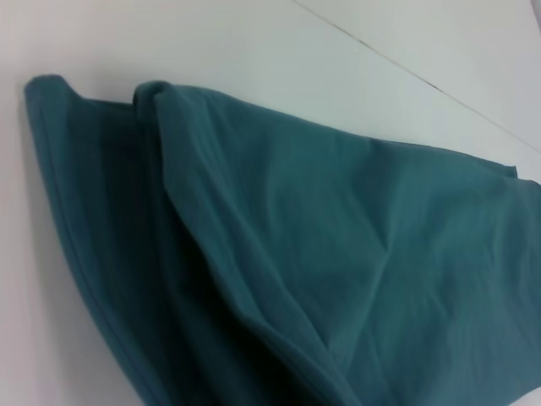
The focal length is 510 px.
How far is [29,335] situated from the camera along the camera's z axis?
0.191 m

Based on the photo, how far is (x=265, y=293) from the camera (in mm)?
224

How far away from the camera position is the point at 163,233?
22.8 cm

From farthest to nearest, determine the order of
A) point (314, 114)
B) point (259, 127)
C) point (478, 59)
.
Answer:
point (478, 59), point (314, 114), point (259, 127)

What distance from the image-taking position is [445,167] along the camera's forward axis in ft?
1.395

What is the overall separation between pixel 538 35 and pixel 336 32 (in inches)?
25.62

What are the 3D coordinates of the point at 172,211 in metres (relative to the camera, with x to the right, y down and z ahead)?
(-0.041, 0.002, 0.232)

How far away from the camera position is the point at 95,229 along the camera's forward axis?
213mm

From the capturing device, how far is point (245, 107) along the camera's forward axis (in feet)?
0.945

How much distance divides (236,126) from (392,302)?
0.141m

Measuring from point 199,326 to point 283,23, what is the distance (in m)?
0.238

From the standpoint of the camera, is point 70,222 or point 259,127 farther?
point 259,127

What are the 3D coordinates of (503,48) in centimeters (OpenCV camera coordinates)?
(32.8, -21.8, 71.6)

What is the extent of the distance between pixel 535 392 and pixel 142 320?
371 mm

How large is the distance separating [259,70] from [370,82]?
132 mm

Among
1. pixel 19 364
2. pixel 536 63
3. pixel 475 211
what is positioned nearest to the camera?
pixel 19 364

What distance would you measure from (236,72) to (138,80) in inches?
2.88

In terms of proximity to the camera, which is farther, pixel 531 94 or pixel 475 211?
pixel 531 94

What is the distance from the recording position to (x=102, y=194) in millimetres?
221

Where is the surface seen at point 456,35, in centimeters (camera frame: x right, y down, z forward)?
(22.2, -19.8, 60.3)

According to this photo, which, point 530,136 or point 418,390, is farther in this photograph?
point 530,136

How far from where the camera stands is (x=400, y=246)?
34.3 cm

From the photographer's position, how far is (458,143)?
505mm
